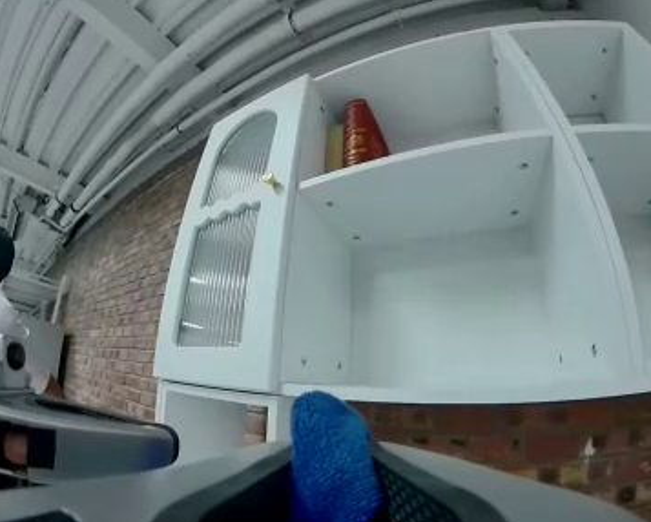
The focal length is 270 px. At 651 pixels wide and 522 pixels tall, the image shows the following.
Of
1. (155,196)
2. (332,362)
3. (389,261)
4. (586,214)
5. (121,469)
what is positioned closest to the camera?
(121,469)

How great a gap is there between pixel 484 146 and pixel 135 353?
4.738ft

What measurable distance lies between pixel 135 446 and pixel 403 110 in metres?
0.75

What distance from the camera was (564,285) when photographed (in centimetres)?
32.2

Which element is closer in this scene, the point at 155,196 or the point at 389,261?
the point at 389,261

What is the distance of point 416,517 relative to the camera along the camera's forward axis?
5.3cm

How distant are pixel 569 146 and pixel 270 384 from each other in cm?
49.4

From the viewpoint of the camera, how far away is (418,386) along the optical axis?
469 millimetres

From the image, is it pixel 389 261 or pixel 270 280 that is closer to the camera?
pixel 270 280

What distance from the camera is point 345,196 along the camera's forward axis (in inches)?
18.56

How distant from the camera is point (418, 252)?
57.7cm

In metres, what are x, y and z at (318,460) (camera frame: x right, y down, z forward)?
(-0.003, 0.063, 0.074)

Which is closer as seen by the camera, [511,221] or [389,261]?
[511,221]

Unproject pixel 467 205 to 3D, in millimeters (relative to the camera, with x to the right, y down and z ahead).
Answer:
(250, -105, 458)

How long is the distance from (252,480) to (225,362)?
1.128 ft

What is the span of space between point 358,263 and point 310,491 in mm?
579

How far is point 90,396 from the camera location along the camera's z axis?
1225 millimetres

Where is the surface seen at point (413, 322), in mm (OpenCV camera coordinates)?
(176, 120, 525)

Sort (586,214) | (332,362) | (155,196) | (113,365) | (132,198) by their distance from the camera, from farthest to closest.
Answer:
(132,198) → (155,196) → (113,365) → (332,362) → (586,214)

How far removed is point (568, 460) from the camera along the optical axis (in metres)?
0.32

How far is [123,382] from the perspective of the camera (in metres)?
1.08

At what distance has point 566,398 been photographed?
7.26 inches

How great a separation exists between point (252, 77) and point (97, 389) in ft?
5.94
